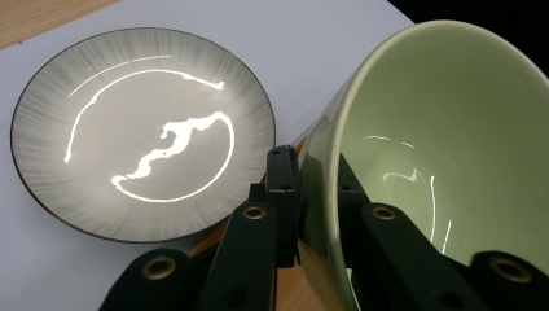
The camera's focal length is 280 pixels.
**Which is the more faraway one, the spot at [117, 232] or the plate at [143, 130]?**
the plate at [143, 130]

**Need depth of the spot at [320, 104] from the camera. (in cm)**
29.2 centimeters

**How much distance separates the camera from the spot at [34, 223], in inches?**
7.5 inches

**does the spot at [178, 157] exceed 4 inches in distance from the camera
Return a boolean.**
true

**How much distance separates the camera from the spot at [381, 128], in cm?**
16.2 centimeters

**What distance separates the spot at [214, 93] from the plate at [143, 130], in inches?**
2.7 inches

